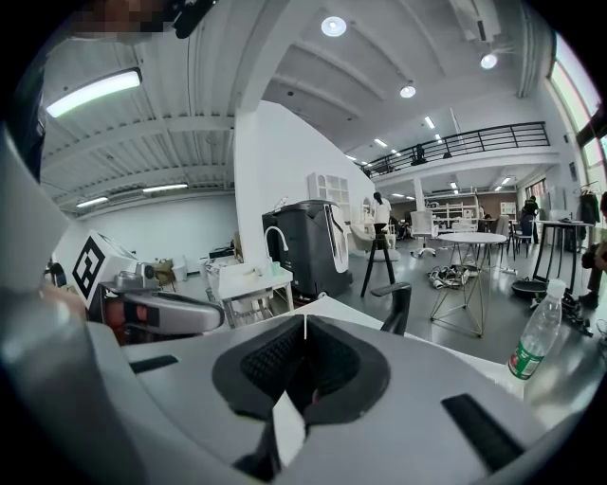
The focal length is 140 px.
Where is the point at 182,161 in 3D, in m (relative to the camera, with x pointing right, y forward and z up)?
(-2.628, 2.240, 1.793)

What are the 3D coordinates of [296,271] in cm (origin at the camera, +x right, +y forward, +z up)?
(-9.2, 137.8, -25.2)

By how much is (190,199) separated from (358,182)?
15.949 ft

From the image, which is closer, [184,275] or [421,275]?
[421,275]

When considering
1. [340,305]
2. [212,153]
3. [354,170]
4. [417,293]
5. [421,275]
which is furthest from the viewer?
[354,170]

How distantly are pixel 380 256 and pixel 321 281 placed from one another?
24.52 inches

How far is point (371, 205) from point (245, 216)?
3476mm

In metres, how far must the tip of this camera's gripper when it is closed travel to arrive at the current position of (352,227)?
1.465

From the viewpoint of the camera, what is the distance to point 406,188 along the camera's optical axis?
14.374ft

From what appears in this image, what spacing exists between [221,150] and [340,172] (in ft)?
8.454

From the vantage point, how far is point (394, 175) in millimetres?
4302

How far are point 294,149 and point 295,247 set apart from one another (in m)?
2.134

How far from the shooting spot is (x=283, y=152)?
7.517 feet

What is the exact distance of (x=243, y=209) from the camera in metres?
1.349

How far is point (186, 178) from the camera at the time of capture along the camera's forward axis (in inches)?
109.44

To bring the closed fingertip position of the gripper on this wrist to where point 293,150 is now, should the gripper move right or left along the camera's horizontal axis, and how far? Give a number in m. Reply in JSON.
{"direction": "left", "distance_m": 0.226}

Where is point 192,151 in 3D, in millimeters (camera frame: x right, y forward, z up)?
(-2201, 2047, 1830)

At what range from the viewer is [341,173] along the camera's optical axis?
3.090 m

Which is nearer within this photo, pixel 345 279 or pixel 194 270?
pixel 345 279

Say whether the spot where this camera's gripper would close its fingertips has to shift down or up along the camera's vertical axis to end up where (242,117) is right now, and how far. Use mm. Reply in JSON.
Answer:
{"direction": "up", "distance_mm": 1495}

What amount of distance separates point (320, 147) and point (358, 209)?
5.583 ft

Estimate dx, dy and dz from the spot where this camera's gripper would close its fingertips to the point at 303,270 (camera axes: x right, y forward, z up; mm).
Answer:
(-11, 1220, -181)

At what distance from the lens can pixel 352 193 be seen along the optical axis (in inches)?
128.46

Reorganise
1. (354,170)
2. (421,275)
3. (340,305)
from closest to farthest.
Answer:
1. (340,305)
2. (421,275)
3. (354,170)

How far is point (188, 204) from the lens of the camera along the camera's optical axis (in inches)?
139.79

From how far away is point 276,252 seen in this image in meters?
1.606

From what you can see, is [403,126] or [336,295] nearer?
[336,295]
